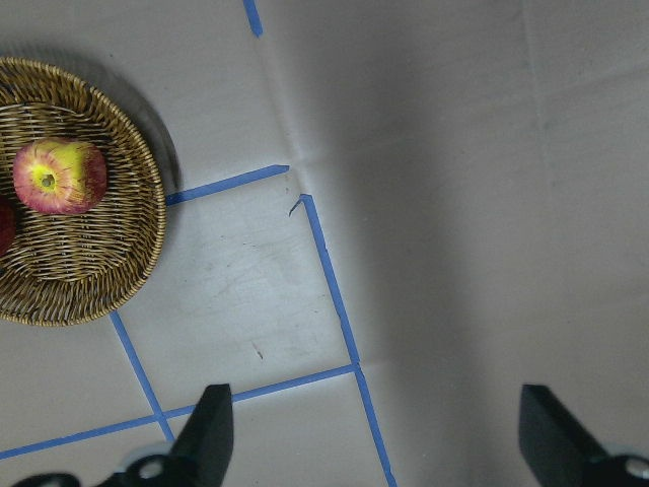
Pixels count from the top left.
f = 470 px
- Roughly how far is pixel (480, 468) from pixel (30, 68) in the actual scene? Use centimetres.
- About 63.7 cm.
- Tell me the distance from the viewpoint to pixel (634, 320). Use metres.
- It's about 0.520 m away.
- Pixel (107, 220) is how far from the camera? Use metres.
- Approximately 0.469 m.
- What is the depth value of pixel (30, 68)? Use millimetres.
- Roughly 405 mm.
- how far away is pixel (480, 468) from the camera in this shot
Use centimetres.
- Close to 57.1 cm.
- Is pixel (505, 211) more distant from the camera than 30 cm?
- yep
